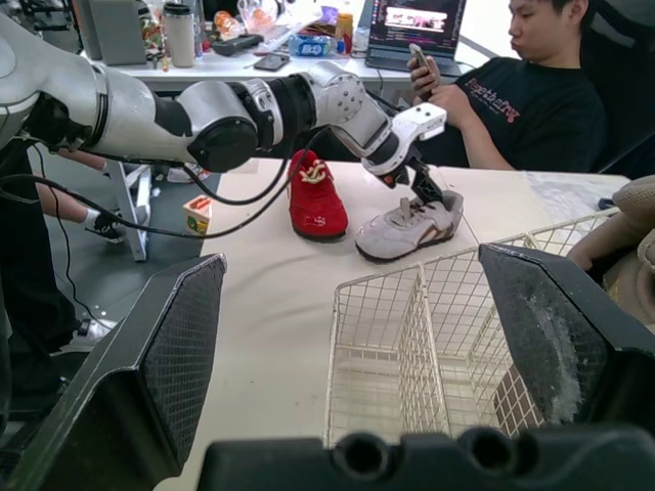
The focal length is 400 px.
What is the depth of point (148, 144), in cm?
32.8
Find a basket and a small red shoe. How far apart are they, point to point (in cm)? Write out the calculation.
Basket: pixel (385, 360), depth ≈ 41.1 cm
Small red shoe: pixel (319, 217), depth ≈ 53.0 cm
Offset in the image plane ≈ 17.0 cm
Depth offset = 53.0 - 41.1 = 11.9 cm
Distance = √(offset in the image plane² + depth offset²) = √(17.0² + 11.9²) = 20.8 cm
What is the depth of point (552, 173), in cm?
81.3
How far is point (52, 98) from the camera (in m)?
0.27
